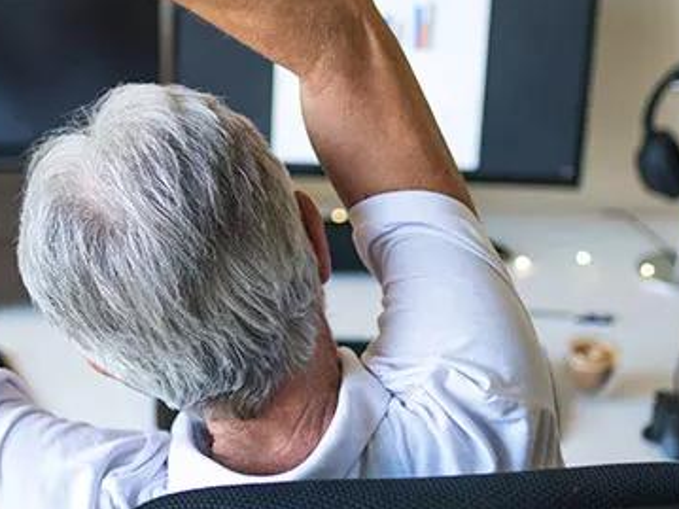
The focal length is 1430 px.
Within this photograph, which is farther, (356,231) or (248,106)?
(248,106)

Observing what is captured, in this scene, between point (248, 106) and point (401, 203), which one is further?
point (248, 106)

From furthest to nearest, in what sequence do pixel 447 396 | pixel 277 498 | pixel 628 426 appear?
pixel 628 426
pixel 447 396
pixel 277 498

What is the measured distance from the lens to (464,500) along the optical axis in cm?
72

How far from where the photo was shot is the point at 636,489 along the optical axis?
29.2 inches

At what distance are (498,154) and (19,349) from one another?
72 centimetres

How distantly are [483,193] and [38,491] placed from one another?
4.46 ft

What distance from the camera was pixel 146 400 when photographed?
170 centimetres

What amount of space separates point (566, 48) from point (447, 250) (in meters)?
1.04

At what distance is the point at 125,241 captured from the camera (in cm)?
84

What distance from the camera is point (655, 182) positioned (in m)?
1.91

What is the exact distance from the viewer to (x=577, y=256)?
207cm

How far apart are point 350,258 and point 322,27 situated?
3.15 ft

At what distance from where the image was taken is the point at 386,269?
99cm

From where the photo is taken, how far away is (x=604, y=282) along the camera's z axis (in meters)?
2.00

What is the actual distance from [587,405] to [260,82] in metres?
0.63

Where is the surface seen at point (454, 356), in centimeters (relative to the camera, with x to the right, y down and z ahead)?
(8, 7, 94)

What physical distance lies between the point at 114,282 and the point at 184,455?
0.53ft

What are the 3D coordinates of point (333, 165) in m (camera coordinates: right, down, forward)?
(0.00, -0.06, 1.04)

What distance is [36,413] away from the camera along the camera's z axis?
0.97m

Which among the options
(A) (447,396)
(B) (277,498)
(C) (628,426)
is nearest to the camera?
(B) (277,498)

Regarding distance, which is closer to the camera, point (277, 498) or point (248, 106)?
point (277, 498)

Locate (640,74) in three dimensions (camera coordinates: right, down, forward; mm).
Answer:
(433, -259, 2089)
